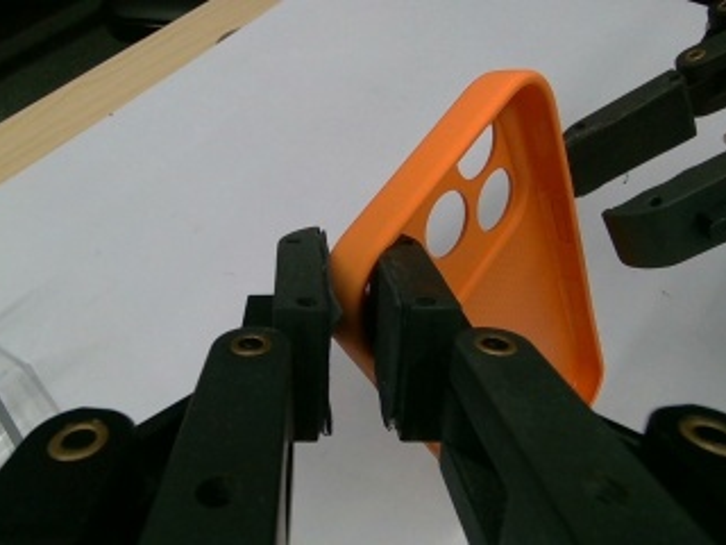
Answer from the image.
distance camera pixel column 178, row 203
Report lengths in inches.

12.5 inches

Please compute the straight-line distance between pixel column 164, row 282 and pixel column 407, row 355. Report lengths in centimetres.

24.0 centimetres

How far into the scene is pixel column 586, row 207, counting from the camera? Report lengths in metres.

0.318 metres

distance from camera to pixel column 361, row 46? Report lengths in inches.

16.0 inches

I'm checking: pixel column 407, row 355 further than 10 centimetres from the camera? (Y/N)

N

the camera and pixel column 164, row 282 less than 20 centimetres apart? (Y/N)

N

